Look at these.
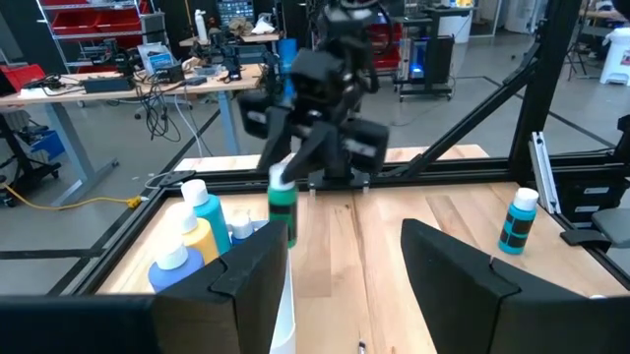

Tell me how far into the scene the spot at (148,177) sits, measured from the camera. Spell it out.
Two hundred fifty-nine centimetres
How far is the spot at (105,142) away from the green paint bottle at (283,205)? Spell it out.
Three hundred sixty-seven centimetres
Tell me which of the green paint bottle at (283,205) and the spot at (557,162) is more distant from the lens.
The spot at (557,162)
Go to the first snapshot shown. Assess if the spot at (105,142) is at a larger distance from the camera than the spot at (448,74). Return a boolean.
False
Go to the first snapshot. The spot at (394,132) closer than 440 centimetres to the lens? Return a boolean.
True
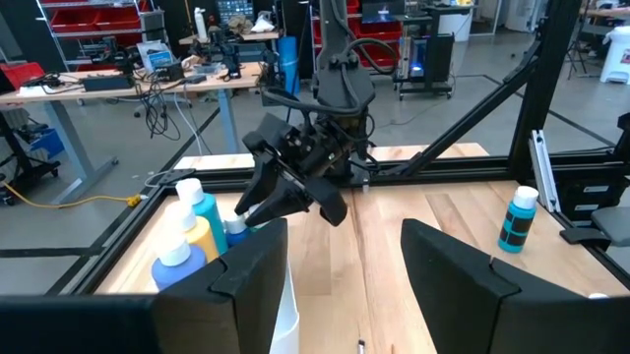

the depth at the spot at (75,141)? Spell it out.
Two hundred forty centimetres
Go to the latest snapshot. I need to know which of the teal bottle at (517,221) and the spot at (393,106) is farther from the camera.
The spot at (393,106)
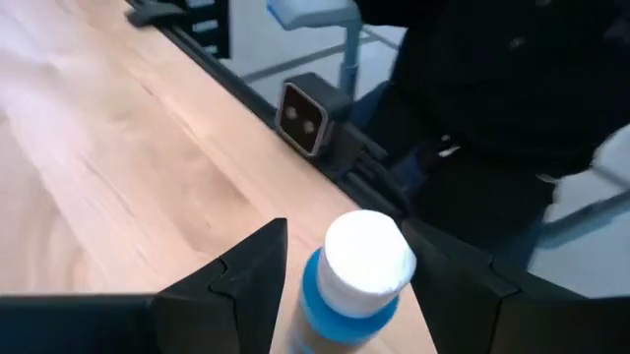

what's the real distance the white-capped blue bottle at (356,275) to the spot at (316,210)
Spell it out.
Fourteen centimetres
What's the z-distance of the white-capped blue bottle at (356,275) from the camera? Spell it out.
Eight centimetres
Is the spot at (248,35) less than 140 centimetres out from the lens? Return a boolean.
False
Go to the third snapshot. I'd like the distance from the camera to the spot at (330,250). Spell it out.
Nine centimetres
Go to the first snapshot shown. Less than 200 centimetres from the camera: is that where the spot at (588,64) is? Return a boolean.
False
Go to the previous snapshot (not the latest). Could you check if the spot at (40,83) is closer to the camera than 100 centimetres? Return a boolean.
False
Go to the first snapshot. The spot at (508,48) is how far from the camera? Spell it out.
Five hundred four centimetres
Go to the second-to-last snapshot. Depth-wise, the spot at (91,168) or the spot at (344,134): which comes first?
The spot at (344,134)
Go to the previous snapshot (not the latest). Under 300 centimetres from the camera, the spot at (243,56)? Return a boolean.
True
